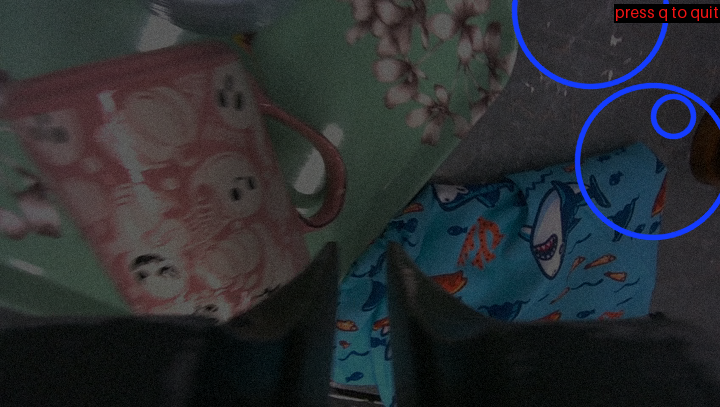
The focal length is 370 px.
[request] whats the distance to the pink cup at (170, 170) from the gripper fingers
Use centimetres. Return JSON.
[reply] {"estimate_cm": 7.6}
